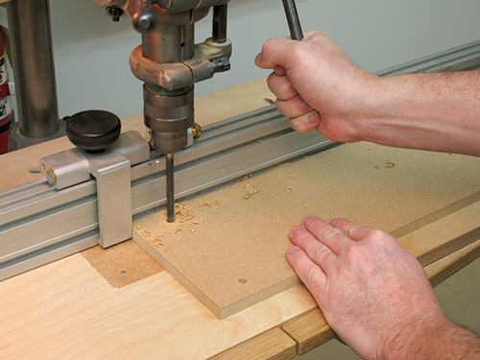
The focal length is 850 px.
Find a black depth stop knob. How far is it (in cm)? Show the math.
Position in the image: (93, 130)
Opposite edges: (66, 131), (121, 128)
Apparent span = sqrt((121 - 66)^2 + (131 - 128)^2) = 55 px
Actual span ≈ 4.2 cm
Distance from the camera = focal length * actual span / apparent span = 850 * 4.2 / 55 = 64.9 cm
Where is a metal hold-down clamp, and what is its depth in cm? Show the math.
Position in the image: (102, 166)
Opposite edges: (84, 111), (120, 241)
Apparent span = sqrt((120 - 84)^2 + (241 - 111)^2) = 135 px
Actual span ≈ 10.5 cm
Distance from the camera = focal length * actual span / apparent span = 850 * 10.5 / 135 = 66.1 cm
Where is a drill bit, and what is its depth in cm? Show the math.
Position in the image: (170, 187)
Opposite edges: (169, 153), (171, 222)
Apparent span = sqrt((171 - 169)^2 + (222 - 153)^2) = 69 px
Actual span ≈ 5.6 cm
Distance from the camera = focal length * actual span / apparent span = 850 * 5.6 / 69 = 69.0 cm
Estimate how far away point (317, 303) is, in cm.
65.3
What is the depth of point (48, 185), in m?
0.659
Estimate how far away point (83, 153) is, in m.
0.672
